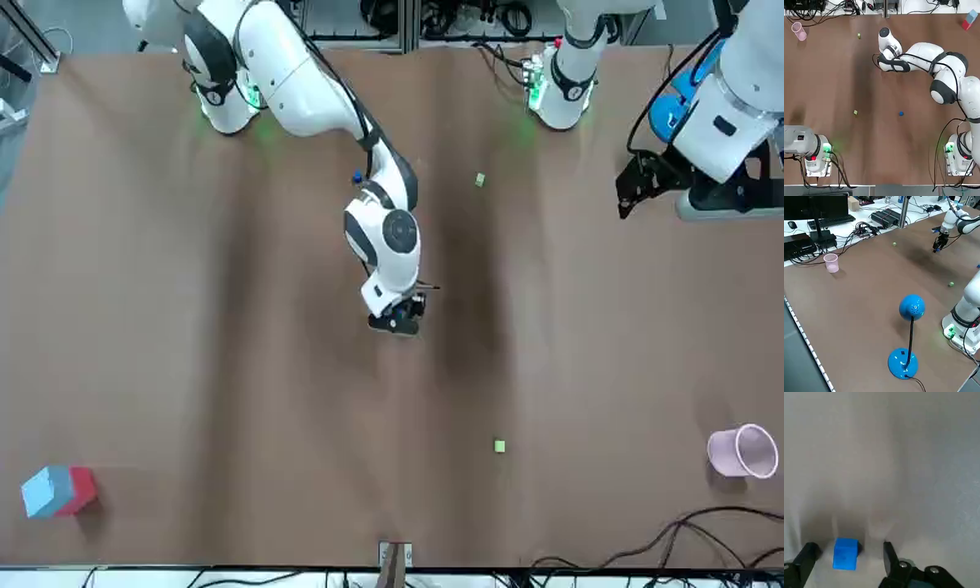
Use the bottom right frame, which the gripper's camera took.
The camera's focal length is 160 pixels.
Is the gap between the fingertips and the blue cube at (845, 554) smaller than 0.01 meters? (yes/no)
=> No
